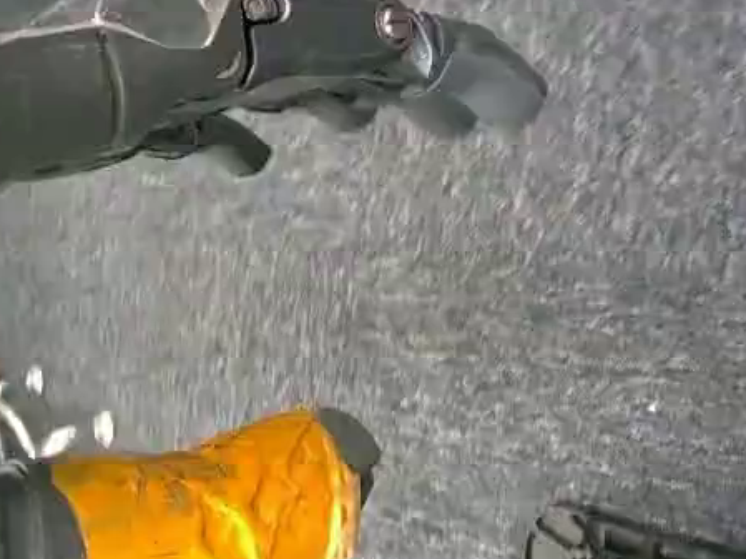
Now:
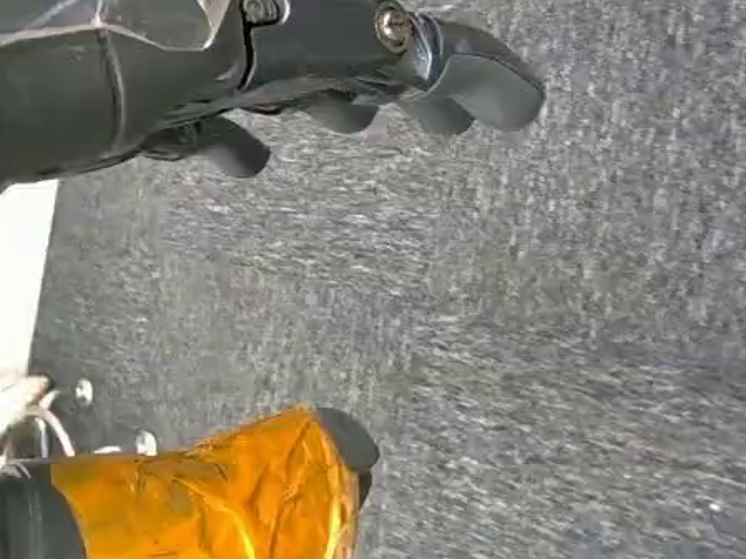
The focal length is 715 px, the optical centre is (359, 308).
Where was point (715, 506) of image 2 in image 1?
[652, 407]
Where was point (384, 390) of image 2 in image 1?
[334, 339]
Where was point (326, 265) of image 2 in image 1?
[266, 224]
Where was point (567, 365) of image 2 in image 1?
[506, 293]
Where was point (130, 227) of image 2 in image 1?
[66, 211]
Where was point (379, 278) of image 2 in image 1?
[320, 231]
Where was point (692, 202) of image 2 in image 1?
[609, 123]
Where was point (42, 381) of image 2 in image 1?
out of view
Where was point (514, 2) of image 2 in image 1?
out of view
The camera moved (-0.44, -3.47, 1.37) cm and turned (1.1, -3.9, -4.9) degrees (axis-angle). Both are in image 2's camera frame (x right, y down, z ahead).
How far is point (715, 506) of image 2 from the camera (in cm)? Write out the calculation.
Match in image 1: (652, 407)
Lens distortion: small
Without the rotation = (652, 407) rotated by (-1.1, 3.9, 4.9) degrees = (701, 452)
Disparity in y = 452 - 506 = -54 px
Pixels from centre = 452 - 308 = 144 px
Depth = (focal length × move down - pixels from centre × move ahead) / disparity = (715 × (-3.47) - 144 × 1.37) / (-54) = (-2481.05 - 197.28) / (-54) = -2678.33 / (-54) = 49.6 cm
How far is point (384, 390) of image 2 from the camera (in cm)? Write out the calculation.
Match in image 1: (334, 339)
Lens distortion: small
Without the rotation = (334, 339) rotated by (-1.1, 3.9, 4.9) degrees = (379, 353)
Disparity in y = 353 - 390 = -37 px
Pixels from centre = 353 - 308 = 45 px
Depth = (focal length × move down - pixels from centre × move ahead) / disparity = (715 × (-3.47) - 45 × 1.37) / (-37) = (-2481.05 - 61.65) / (-37) = -2542.7 / (-37) = 68.7 cm
